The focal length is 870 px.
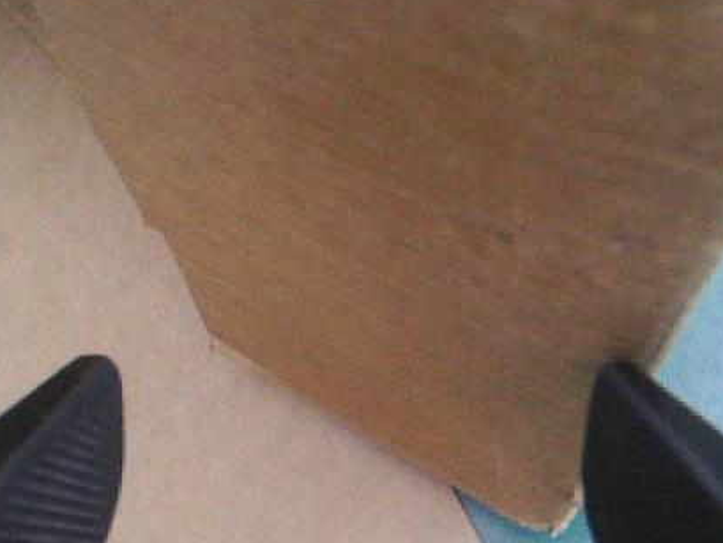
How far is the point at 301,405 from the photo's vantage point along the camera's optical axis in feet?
0.832

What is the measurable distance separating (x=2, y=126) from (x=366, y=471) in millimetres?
175

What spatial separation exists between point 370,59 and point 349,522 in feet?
0.557

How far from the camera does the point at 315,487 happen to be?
0.810 feet

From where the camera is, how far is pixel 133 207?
0.931ft

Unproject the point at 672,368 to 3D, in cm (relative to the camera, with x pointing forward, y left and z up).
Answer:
(24.1, -8.3, -2.6)

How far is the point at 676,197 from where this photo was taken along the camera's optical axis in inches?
3.71

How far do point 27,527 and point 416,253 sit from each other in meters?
0.067

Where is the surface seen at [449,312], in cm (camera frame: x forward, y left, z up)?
(14.7, -1.5, -0.7)

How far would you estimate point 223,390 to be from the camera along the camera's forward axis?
260 millimetres

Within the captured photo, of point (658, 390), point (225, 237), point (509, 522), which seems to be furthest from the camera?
point (509, 522)

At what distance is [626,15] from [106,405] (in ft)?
0.260

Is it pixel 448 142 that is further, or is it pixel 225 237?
pixel 225 237

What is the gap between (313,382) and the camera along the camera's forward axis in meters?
0.226

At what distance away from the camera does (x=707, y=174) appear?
0.089m

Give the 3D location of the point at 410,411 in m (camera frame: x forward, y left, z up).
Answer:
(0.202, -0.011, -0.031)

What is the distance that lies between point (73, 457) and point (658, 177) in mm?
73

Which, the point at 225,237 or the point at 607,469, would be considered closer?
the point at 607,469

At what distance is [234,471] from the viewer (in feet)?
0.830

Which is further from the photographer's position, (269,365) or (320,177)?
(269,365)

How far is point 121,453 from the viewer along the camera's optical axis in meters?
0.124

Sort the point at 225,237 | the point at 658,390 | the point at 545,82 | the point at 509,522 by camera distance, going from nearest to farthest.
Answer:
the point at 545,82 → the point at 658,390 → the point at 225,237 → the point at 509,522
